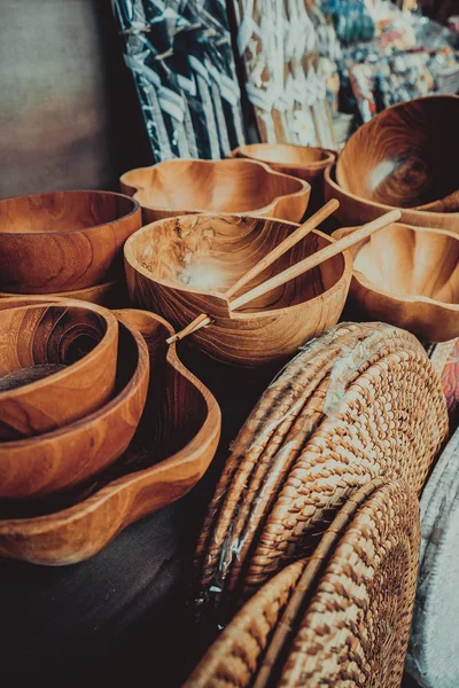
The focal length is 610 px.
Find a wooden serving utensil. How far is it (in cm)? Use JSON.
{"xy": [296, 267], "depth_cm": 38.7}
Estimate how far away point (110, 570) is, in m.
0.323
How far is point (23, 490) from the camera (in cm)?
26.8
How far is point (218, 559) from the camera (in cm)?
30.9
